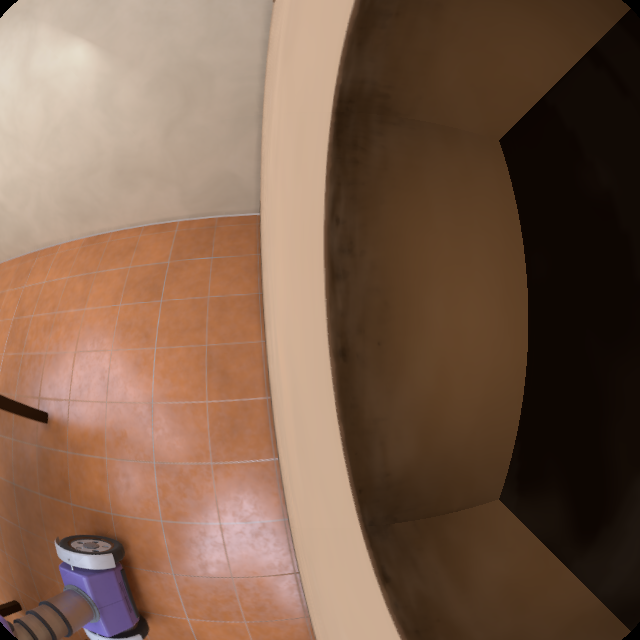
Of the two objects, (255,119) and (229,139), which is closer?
(255,119)

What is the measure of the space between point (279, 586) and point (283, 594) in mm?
54

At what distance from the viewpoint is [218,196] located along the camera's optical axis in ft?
5.26

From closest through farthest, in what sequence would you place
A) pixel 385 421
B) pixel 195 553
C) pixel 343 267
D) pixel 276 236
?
pixel 276 236 < pixel 385 421 < pixel 343 267 < pixel 195 553

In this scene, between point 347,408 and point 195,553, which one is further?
point 195,553

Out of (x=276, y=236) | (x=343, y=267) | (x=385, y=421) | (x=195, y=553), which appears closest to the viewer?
(x=276, y=236)

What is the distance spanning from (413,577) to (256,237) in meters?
1.81

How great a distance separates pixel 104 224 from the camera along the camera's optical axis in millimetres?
1484

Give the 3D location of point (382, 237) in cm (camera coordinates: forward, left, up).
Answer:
(13.6, -3.4, 4.5)

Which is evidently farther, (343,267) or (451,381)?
(343,267)

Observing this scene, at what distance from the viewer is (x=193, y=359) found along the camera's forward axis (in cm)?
125.0

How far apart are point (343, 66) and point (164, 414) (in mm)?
1398

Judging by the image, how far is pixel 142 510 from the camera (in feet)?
2.74

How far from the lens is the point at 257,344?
134.9cm

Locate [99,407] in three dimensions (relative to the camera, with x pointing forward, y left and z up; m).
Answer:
(1.015, 1.175, -0.466)

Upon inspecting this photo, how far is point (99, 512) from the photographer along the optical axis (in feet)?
2.46

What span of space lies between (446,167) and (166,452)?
139.2cm

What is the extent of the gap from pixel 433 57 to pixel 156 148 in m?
1.76

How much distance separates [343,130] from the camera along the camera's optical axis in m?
0.17

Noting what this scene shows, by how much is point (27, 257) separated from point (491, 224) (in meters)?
3.05

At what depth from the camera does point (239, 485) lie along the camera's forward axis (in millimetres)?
1007

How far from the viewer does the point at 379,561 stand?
0.482 ft

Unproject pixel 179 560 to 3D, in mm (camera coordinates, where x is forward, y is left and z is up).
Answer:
(752, 661, -1131)
